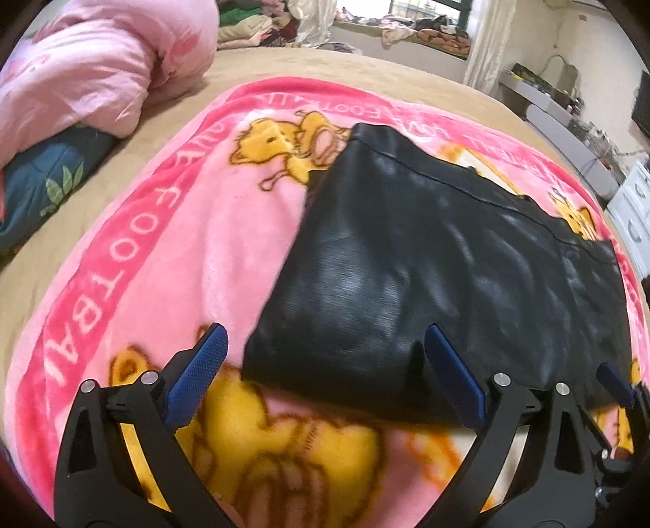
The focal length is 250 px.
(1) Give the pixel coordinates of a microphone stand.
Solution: I can't see the microphone stand here.
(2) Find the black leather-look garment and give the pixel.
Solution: 427,260
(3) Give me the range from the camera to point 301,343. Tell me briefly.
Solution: Roughly 123 mm.
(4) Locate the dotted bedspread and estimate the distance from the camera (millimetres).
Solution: I can't spot any dotted bedspread.
